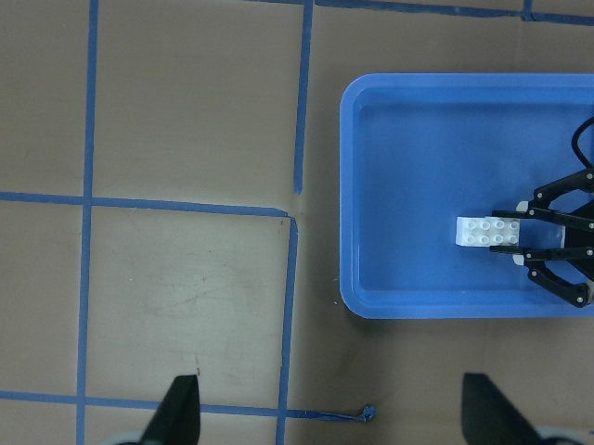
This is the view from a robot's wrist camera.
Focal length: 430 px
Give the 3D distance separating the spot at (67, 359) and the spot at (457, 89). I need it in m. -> My estimate is 0.542 meters.
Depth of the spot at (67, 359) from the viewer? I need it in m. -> Depth: 0.508 meters.
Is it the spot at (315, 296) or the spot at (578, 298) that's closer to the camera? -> The spot at (578, 298), by the look of it.
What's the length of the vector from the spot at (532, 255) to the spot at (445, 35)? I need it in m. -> That's roughly 0.259 meters.
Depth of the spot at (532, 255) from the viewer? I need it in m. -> The depth is 0.433 meters.
